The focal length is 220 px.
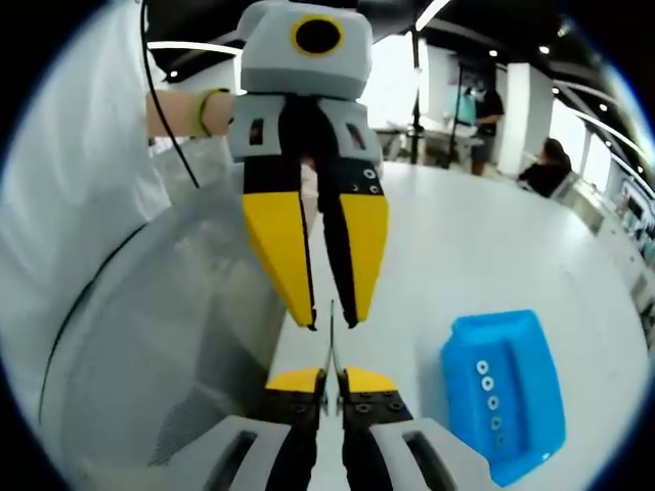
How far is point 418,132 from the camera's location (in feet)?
2.277

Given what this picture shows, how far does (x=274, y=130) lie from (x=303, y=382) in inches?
4.70

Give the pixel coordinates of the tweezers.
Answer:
(330, 331)

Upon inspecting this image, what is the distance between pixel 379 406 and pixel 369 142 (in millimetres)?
123

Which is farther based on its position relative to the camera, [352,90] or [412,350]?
[412,350]

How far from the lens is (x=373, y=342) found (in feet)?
0.712

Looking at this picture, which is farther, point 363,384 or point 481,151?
point 481,151

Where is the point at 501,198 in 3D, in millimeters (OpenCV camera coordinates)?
(520, -190, 482)

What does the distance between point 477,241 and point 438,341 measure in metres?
0.233

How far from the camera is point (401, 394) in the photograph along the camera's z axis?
172 millimetres

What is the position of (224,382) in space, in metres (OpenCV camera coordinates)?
(-0.113, 0.130, 0.188)

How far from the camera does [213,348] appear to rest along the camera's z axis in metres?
0.207

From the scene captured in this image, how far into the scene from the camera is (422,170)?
602 millimetres

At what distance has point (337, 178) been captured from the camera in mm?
89

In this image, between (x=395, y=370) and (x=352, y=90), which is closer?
(x=352, y=90)

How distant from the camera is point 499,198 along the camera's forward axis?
0.480m

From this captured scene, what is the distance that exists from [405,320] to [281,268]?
202 mm

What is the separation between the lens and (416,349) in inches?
8.10
